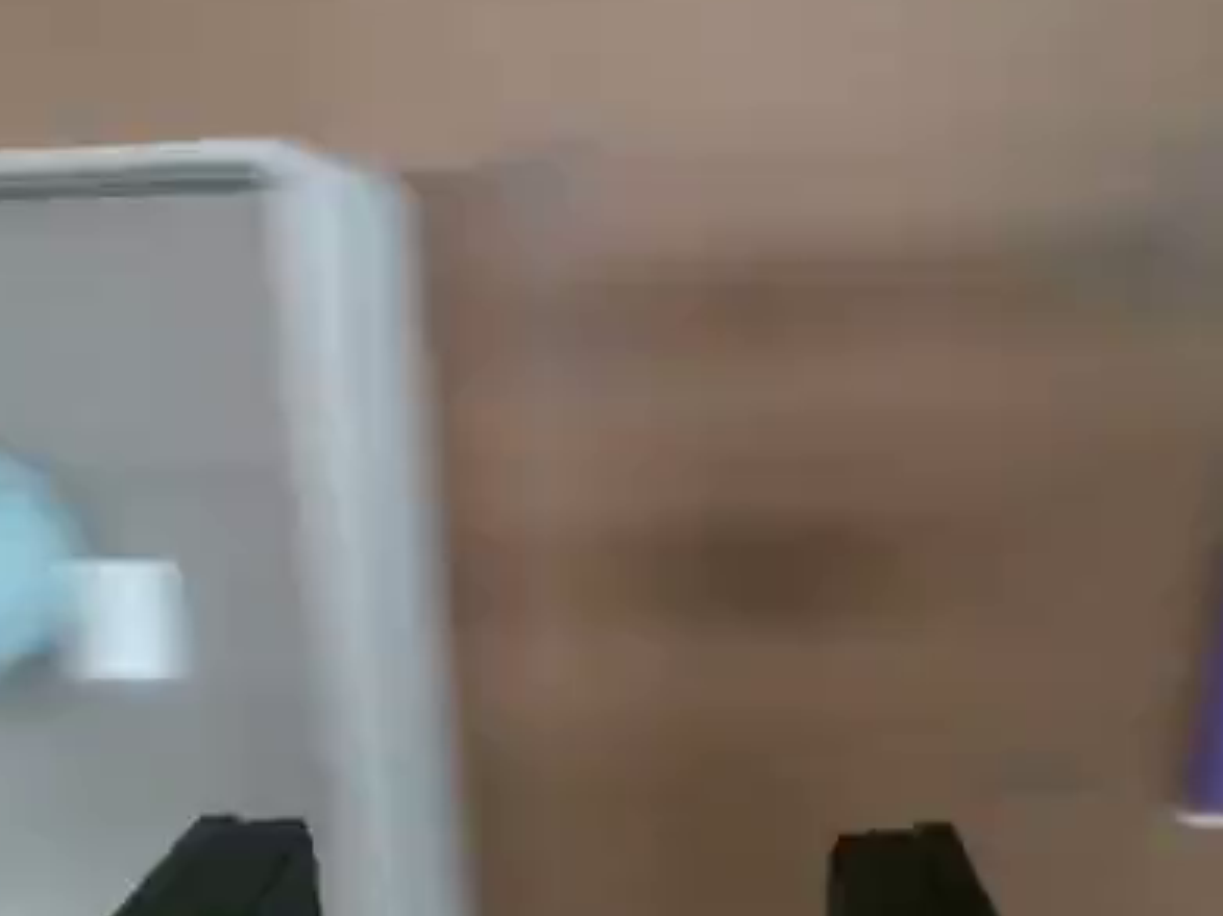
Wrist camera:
Q1. With fingers that open to 0.08 metres, is the small white label too wide for the gripper to close around it?
A1. no

Q2. Tell me which way the small white label should move sideways to be centred in the frame.
A2. right

